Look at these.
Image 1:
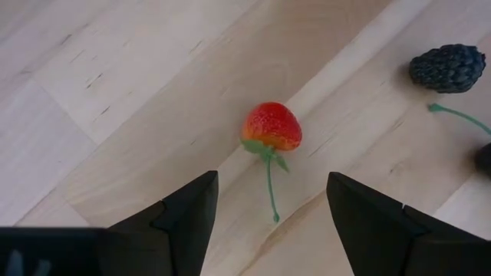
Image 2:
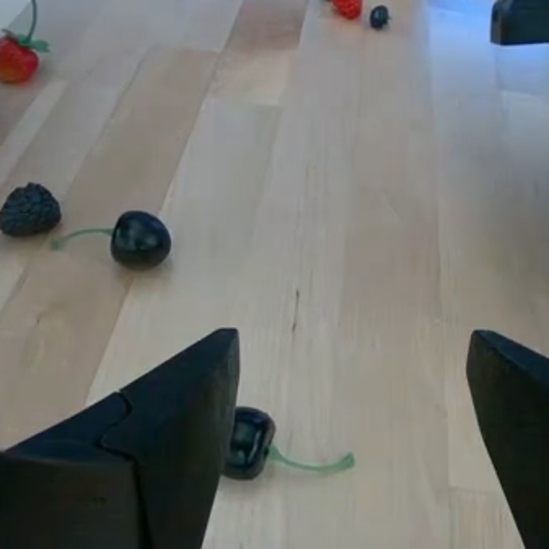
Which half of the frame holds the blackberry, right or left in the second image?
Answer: Left
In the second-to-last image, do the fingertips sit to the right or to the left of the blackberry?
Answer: Left
